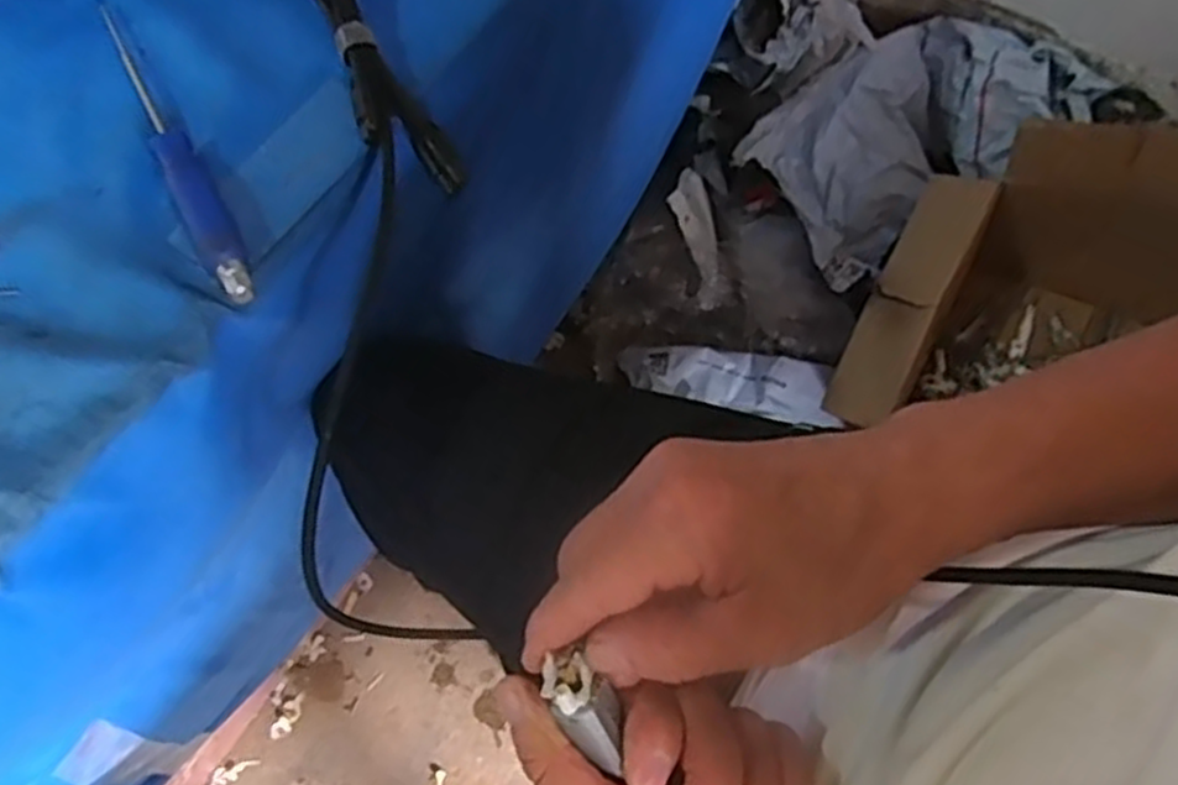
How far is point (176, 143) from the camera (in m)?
0.414
